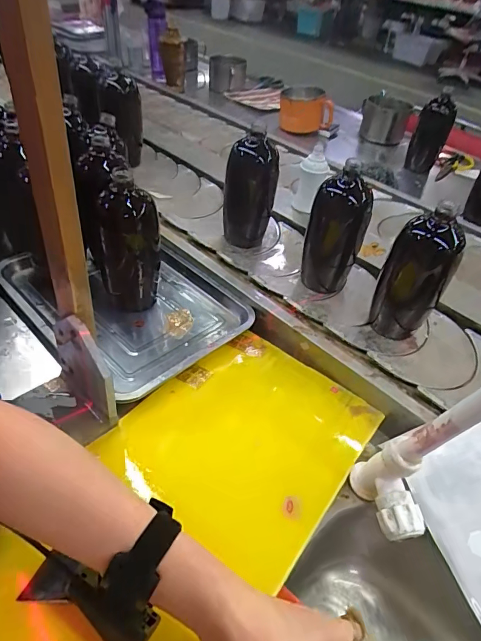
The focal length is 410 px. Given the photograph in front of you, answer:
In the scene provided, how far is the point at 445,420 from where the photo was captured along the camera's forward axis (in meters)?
0.337

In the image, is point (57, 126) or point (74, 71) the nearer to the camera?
point (57, 126)

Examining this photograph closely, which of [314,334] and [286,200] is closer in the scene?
[314,334]

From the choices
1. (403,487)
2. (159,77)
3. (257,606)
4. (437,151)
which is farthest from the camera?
(159,77)

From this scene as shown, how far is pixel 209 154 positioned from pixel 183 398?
710 mm

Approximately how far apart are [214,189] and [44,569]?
75.0 centimetres

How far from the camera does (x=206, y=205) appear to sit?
0.874 metres

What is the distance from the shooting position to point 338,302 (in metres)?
0.677

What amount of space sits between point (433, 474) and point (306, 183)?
1.987 ft

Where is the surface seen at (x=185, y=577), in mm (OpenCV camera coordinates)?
(-37, 172, 277)

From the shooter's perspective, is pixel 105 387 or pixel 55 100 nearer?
pixel 55 100

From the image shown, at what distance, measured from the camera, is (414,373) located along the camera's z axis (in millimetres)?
565

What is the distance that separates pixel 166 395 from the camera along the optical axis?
514 millimetres

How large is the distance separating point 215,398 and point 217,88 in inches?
57.92

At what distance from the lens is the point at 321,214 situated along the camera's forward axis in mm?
622

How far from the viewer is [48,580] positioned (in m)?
0.339

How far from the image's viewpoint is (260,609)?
0.273m

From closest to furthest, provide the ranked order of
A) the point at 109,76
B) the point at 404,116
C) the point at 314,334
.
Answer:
the point at 314,334
the point at 109,76
the point at 404,116

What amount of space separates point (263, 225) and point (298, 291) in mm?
166

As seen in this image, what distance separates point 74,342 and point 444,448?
0.406 metres

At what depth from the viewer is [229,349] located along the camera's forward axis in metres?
0.586

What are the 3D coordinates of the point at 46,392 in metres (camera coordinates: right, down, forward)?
(-0.230, 0.085, 0.489)

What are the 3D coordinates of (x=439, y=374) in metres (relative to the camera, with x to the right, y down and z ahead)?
(0.278, 0.076, 0.575)
